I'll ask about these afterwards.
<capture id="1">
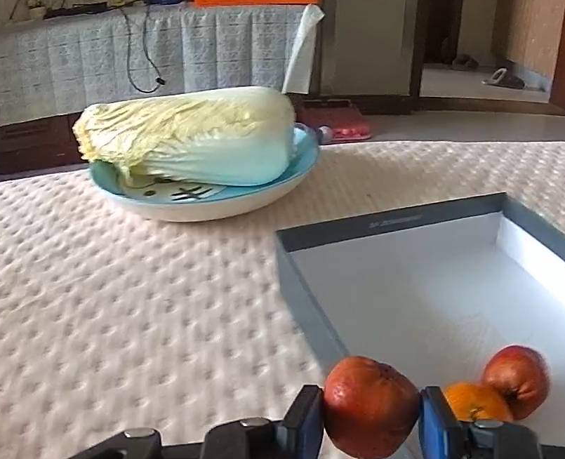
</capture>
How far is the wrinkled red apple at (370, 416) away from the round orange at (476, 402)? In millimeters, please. 91 mm.
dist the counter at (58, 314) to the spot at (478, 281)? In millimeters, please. 277 mm.
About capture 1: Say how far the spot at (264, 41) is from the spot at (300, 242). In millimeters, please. 1469 mm.
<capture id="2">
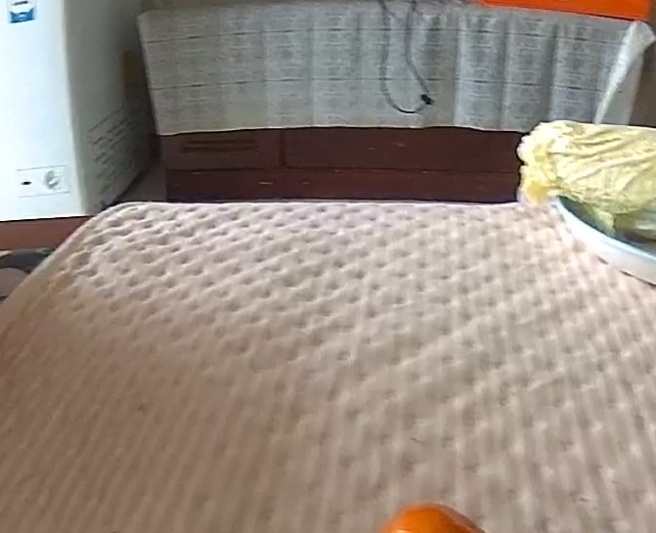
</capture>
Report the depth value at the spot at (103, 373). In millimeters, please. 346 mm.
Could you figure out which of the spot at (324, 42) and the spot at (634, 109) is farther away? The spot at (634, 109).
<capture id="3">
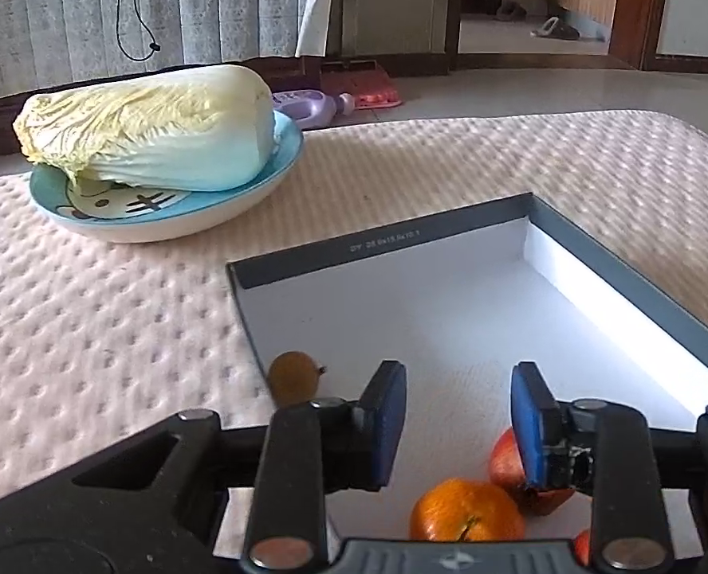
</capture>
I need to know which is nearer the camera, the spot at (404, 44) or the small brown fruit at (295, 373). The small brown fruit at (295, 373).
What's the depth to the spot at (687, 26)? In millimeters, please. 2226 mm.
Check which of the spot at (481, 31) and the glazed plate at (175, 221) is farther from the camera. The spot at (481, 31).
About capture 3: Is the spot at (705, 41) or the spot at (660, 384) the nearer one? The spot at (660, 384).
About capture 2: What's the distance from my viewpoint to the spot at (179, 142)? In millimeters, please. 1855 mm.
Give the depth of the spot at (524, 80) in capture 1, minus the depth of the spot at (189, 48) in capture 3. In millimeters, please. 1404 mm.
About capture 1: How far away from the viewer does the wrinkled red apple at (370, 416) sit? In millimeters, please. 130 mm.
